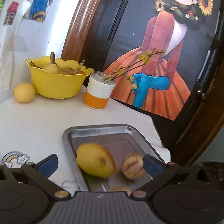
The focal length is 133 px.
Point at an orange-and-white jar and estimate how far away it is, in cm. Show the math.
Position in the image: (98, 90)
Edge pixels: (87, 86), (109, 96)
Span in the image = sqrt((109 - 87)^2 + (96 - 86)^2) = 24 px
Real span: about 7.4 cm
Distance from the camera = focal length * real span / span in the image = 133 * 7.4 / 24 = 41.0 cm
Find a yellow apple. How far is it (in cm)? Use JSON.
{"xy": [96, 160], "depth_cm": 19.6}
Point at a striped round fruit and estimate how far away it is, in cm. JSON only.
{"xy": [132, 168], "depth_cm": 21.4}
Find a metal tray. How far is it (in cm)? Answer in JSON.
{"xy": [99, 130], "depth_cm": 31.5}
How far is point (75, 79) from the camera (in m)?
0.342
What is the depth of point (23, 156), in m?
0.198
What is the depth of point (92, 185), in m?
0.200
